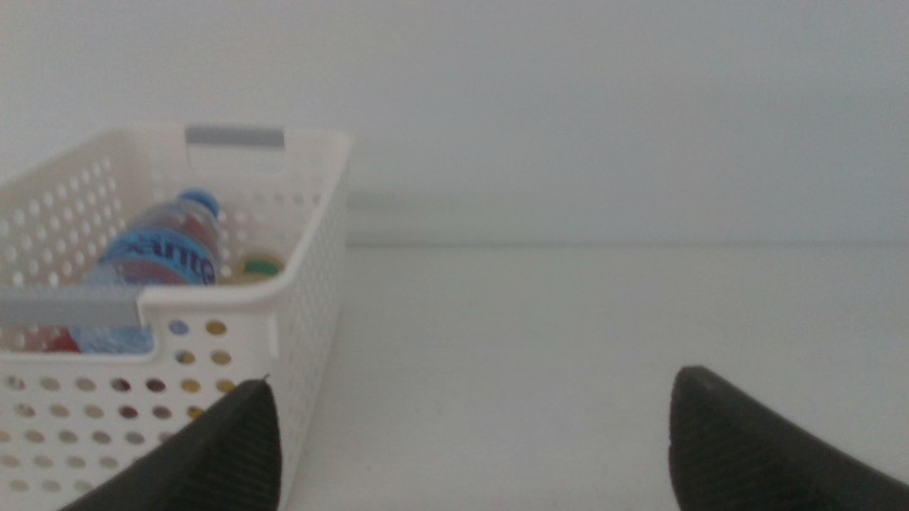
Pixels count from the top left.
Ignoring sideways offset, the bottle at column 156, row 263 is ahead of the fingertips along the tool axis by 24.1cm.
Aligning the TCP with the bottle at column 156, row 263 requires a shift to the left.
